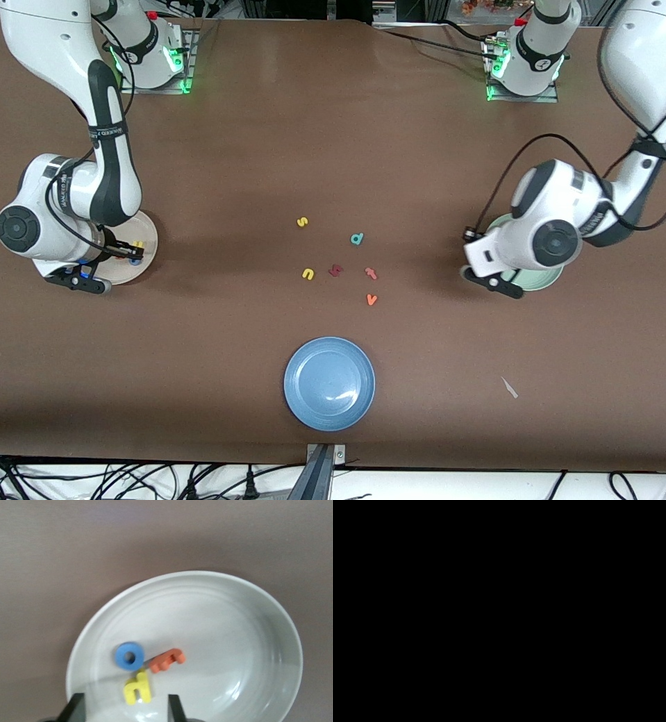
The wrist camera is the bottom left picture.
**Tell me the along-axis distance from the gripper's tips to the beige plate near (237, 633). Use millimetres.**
Roughly 41 mm.

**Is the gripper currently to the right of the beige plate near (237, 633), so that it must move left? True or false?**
False

